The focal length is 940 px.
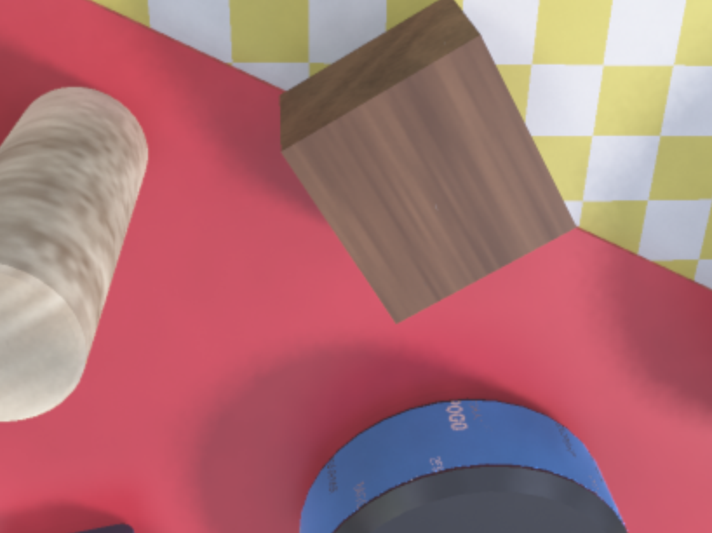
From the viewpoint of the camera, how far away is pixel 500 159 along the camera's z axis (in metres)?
0.175

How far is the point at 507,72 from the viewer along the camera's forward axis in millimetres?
205

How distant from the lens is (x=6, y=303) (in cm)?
13.0

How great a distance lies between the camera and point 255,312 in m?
0.224

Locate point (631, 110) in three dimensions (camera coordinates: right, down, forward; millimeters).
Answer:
(62, -35, 211)

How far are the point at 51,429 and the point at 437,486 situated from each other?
0.321 feet

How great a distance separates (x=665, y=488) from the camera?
0.261 m

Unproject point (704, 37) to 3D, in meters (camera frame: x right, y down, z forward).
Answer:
(0.076, -0.050, 0.204)

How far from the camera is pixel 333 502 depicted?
226 millimetres

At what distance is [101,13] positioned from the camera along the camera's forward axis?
0.191 meters

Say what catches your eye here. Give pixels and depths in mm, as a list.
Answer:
- cylinder [23, 263]: 130 mm
- block [422, 161]: 174 mm

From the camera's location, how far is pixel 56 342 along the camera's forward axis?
133 millimetres
